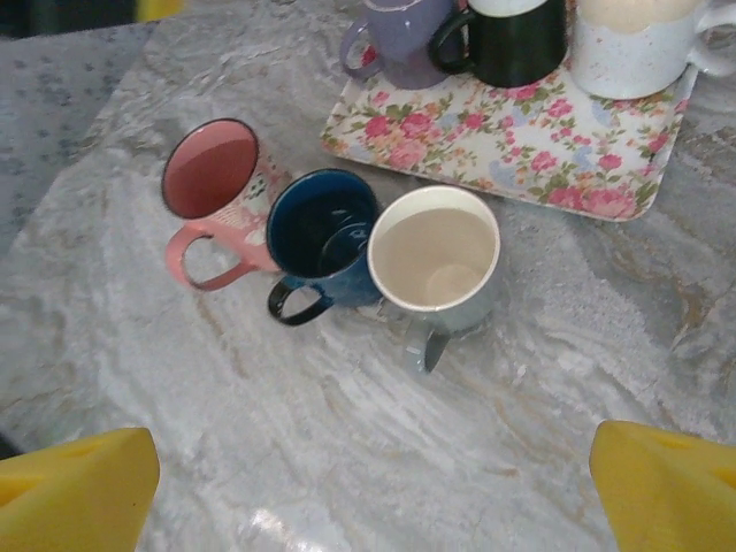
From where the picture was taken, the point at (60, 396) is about 18 inches away.
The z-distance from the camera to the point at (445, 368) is 14 inches.
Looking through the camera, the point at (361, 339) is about 15 inches away.
